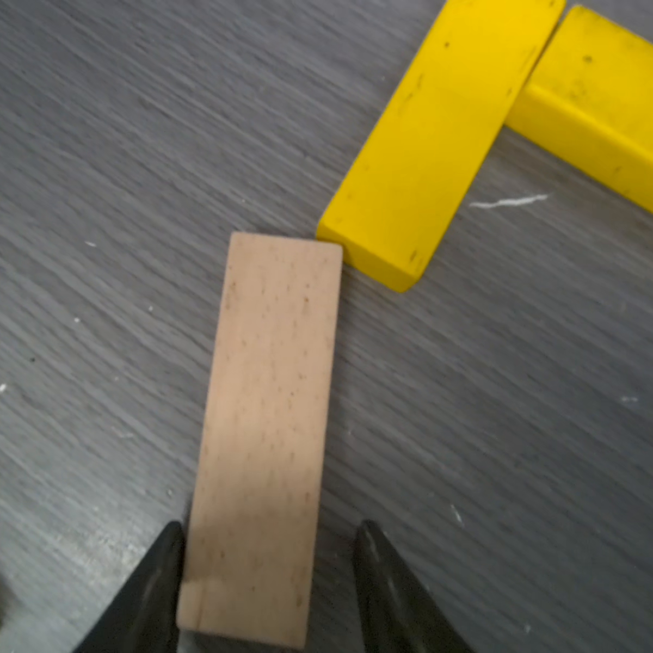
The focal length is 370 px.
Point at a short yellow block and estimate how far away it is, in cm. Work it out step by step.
Pixel: (402, 189)
Endpoints: (392, 97), (488, 150)
Span in pixels = √((488 − 392)² + (150 − 97)²) = 110 px
Physical span ≈ 2.7 cm
Depth = focal length × physical span / span in pixels = 370 × 2.7 / 110 = 9.1 cm
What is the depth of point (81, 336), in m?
0.106
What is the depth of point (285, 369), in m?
0.087
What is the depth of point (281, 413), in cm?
8.6
